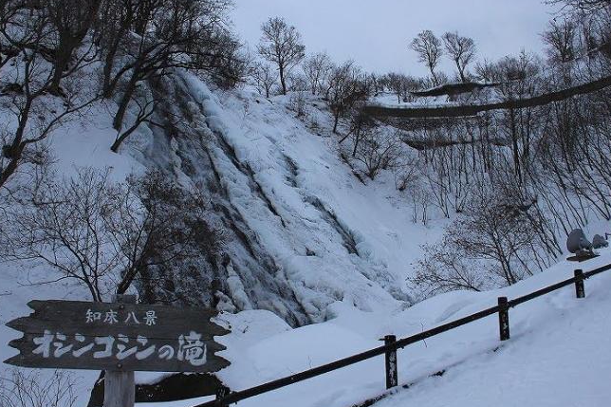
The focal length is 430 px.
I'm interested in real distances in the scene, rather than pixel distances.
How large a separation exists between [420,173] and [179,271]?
26.9 metres

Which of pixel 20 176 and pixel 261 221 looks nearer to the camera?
pixel 20 176

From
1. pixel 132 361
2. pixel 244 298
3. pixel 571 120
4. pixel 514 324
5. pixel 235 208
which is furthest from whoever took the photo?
pixel 571 120

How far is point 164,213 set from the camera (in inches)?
518

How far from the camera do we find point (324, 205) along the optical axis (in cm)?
2385

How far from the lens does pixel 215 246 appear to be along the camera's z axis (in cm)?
1557

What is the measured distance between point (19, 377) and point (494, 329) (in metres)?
9.60

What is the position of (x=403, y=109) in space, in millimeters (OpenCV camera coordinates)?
(10300, -9841, 45537)

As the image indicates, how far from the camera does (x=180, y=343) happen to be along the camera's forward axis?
3700 mm

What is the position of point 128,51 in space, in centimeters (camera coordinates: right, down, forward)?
(-875, -750, 2152)

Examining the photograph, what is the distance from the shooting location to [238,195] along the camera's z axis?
19.9 meters

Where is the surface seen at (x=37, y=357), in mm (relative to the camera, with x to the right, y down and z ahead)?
(-2109, 1210, 3366)

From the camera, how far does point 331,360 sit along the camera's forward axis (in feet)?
27.3

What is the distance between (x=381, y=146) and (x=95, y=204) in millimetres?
28209

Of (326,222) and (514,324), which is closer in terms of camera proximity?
(514,324)

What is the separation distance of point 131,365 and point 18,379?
23.8ft

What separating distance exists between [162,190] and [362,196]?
61.6 ft

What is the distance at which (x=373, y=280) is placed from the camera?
2051 cm

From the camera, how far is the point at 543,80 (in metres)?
41.0

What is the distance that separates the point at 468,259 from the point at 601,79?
19.0 meters

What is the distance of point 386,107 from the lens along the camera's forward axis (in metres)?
45.4

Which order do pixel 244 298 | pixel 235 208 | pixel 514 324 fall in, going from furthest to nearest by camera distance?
pixel 235 208 > pixel 244 298 > pixel 514 324

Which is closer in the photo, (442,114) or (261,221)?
(261,221)
